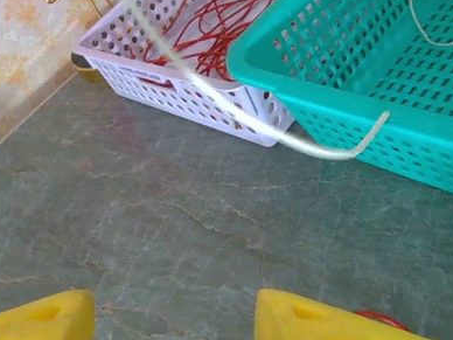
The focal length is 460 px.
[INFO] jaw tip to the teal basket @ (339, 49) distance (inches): 12.9
